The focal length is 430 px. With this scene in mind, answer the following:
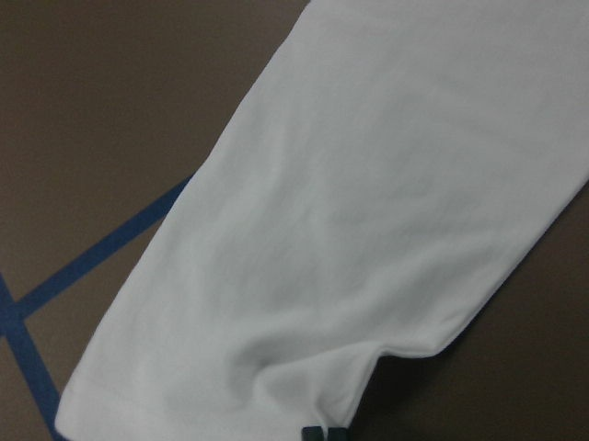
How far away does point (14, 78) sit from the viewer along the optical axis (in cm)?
24.3

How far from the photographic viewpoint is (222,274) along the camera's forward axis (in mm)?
194

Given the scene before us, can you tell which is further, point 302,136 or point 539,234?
point 302,136

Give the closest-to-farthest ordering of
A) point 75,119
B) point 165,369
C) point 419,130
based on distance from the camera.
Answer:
point 165,369 < point 419,130 < point 75,119

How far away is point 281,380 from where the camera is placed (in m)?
0.171

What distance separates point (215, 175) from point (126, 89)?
0.247 ft

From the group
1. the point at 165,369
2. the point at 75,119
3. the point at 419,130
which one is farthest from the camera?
the point at 75,119

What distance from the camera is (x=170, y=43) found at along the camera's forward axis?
0.240 meters

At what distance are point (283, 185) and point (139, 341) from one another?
0.096 metres

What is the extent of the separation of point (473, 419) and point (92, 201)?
196 millimetres

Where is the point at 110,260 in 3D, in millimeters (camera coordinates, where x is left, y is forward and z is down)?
(86, 201, 18)

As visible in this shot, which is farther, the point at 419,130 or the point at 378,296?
the point at 419,130

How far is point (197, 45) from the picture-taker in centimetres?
23.8

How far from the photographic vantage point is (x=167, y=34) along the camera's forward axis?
0.243 meters

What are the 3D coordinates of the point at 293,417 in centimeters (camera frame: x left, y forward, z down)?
(0.1, 16.5, 7.5)

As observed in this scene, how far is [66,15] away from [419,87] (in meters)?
0.211

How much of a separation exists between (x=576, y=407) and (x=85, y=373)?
20.0cm

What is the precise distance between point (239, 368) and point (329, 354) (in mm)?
38

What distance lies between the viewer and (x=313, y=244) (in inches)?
7.64

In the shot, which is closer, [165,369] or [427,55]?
[165,369]

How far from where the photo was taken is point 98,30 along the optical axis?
24.9 centimetres

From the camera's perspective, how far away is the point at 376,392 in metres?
0.171

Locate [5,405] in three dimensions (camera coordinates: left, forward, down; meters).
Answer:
(0.125, 0.182, 0.079)
